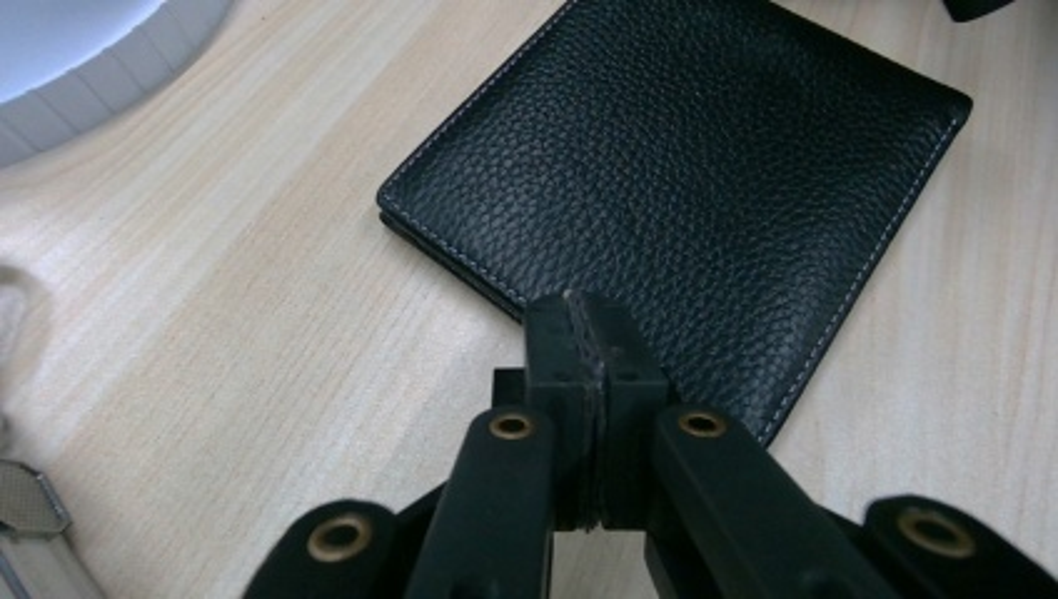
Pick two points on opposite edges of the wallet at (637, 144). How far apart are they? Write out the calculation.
Physical size ≈ 10.0 cm
Endpoints: (505, 65), (864, 281)
Size in pixels = √((864 − 505)² + (281 − 65)²) = 419 px
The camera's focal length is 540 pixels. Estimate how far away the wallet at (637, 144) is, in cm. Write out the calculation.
Depth = focal length × physical size / size in pixels = 540 × 10.0 / 419 = 12.9 cm
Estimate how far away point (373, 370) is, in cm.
11.6
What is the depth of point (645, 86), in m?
0.138
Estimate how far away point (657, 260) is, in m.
0.119
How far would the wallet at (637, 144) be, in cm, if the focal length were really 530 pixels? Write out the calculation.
Depth = focal length × physical size / size in pixels = 530 × 10.0 / 419 = 12.6 cm
